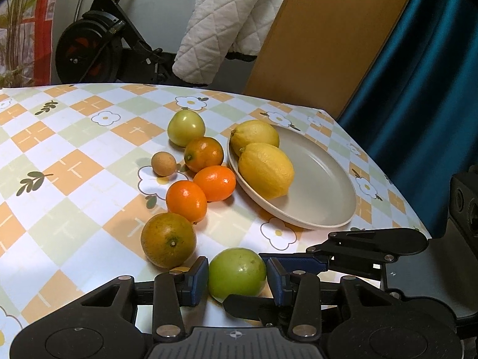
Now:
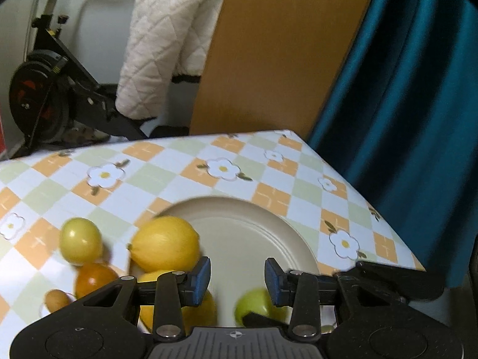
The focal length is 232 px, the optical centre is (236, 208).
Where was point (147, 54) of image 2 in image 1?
[212, 29]
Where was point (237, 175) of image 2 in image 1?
[289, 125]
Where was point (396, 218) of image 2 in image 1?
[405, 194]
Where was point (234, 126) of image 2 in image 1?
[281, 100]
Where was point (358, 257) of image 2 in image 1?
[376, 198]
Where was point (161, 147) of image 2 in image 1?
[231, 96]
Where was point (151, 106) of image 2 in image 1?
[206, 74]
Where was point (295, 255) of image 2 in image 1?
[335, 175]
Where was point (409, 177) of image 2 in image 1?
[418, 160]
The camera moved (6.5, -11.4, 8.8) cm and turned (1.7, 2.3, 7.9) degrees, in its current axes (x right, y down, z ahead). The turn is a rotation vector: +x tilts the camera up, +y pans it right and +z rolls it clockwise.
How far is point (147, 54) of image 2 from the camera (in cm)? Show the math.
Same point in image 1: (212, 29)
Lens distortion: too large to triangulate
Estimated depth ≈ 50.2 cm
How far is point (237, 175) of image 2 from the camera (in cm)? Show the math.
Same point in image 1: (289, 125)
Lens distortion: too large to triangulate
Estimated depth ≈ 35.7 cm
